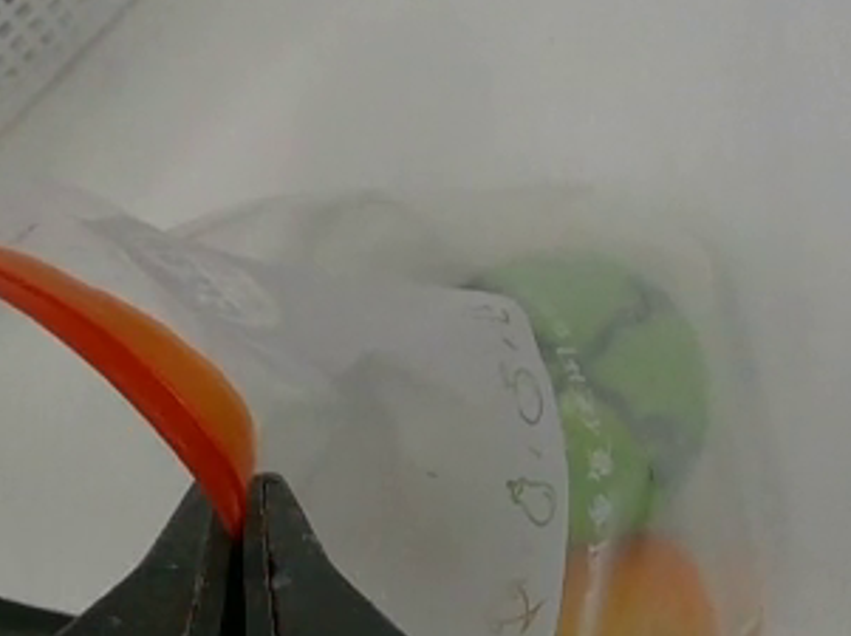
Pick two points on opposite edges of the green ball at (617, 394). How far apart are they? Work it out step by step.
Actual size ≈ 8.9 cm
Edge pixels: (561, 254), (660, 501)
Apparent size = √((660 − 561)² + (501 − 254)²) = 266 px
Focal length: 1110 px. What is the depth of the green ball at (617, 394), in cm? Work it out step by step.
Distance = focal length × actual size ÷ apparent size = 1110 × 8.9 ÷ 266 = 37.1 cm
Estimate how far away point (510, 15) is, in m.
0.42
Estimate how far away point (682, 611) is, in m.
0.33
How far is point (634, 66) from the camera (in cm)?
39.5
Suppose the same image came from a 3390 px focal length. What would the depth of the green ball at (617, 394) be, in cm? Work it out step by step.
Distance = focal length × actual size ÷ apparent size = 3390 × 8.9 ÷ 266 = 113.4 cm
